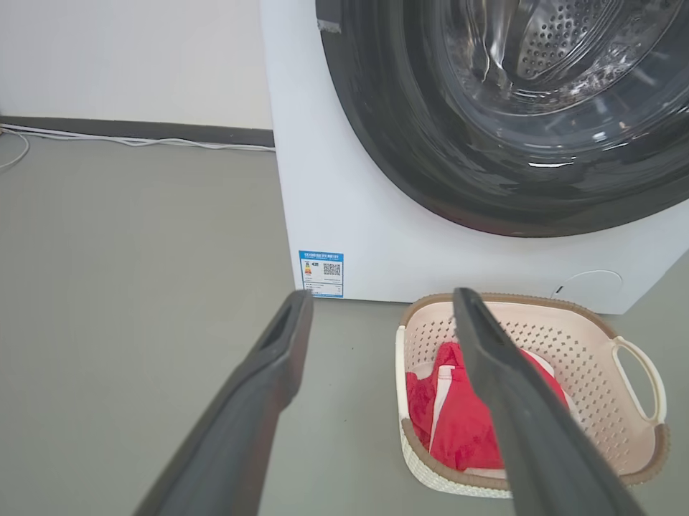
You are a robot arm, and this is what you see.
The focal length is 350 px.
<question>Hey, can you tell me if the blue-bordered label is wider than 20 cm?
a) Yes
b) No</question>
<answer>b</answer>
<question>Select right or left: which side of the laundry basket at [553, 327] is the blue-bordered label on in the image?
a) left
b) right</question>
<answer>a</answer>
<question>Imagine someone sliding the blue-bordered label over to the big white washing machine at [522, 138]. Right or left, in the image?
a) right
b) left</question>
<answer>a</answer>
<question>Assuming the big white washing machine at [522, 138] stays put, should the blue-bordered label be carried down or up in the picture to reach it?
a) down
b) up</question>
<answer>b</answer>
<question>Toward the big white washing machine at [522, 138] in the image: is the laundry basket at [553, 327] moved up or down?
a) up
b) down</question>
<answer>a</answer>
